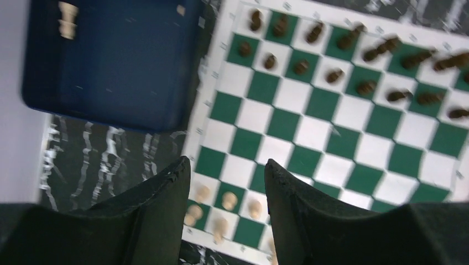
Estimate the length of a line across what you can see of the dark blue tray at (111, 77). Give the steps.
True span ≈ 19.6 cm
Edge pixels: (26, 51), (196, 68)
Span in pixels = √((196 − 26)² + (68 − 51)²) = 171 px
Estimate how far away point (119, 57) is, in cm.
31.4
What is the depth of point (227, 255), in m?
0.32
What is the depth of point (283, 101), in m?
0.29
